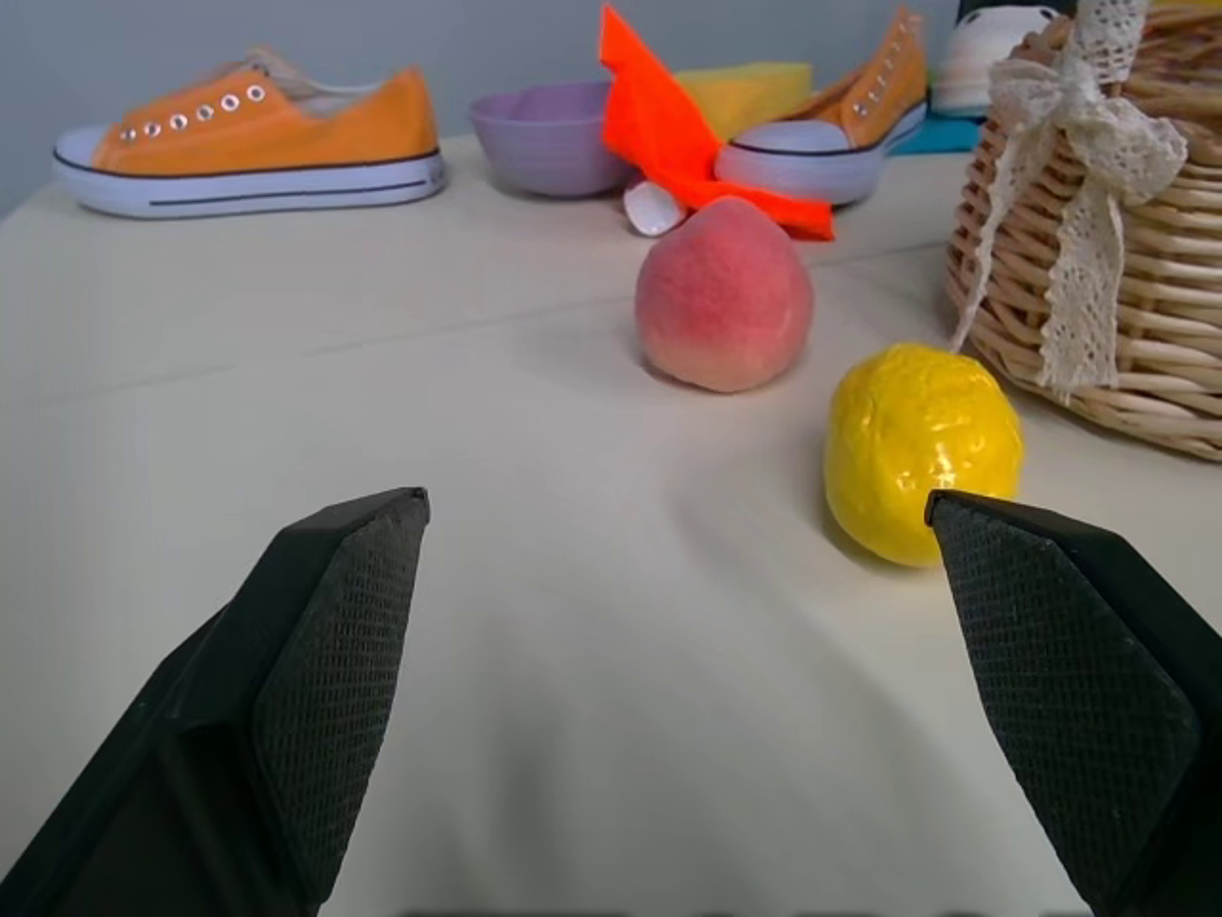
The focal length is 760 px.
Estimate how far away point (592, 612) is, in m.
0.20
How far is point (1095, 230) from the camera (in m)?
0.23
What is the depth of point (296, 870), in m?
0.07
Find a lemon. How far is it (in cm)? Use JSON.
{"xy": [921, 453], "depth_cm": 18.6}
